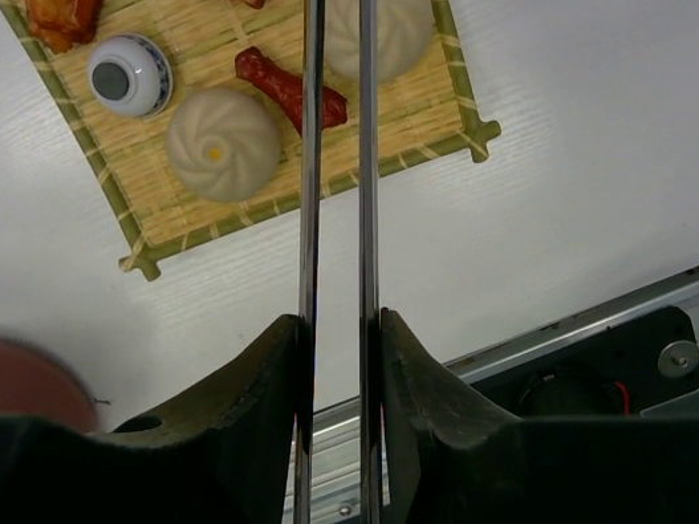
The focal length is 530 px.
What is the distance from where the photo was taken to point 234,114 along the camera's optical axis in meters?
0.258

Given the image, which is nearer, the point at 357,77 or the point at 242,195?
the point at 357,77

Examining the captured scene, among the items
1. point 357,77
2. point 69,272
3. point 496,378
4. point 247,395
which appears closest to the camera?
point 247,395

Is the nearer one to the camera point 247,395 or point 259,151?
point 247,395

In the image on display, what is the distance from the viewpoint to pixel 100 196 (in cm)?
30.9

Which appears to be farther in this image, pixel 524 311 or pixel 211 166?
pixel 524 311

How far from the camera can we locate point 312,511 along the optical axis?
1.356ft

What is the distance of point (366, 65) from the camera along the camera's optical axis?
0.148 m

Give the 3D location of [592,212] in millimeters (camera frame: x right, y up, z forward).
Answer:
(149, 30, 318)

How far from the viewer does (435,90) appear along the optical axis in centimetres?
27.5

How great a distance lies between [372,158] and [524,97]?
7.01 inches

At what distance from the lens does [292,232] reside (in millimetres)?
320

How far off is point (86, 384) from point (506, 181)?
310 mm

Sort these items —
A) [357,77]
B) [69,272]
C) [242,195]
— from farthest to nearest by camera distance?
[69,272], [242,195], [357,77]

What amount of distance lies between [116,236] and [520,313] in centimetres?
26.2

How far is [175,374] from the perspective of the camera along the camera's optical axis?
362mm

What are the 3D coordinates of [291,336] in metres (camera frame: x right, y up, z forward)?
(-0.014, -0.018, 0.125)

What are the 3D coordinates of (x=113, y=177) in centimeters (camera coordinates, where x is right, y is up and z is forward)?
(-13.2, 4.7, 29.3)

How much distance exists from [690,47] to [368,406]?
27.4 cm

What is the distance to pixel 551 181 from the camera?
12.17 inches

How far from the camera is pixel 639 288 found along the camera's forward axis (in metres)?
0.341

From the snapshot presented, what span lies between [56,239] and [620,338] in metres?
0.375

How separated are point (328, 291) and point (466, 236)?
93mm
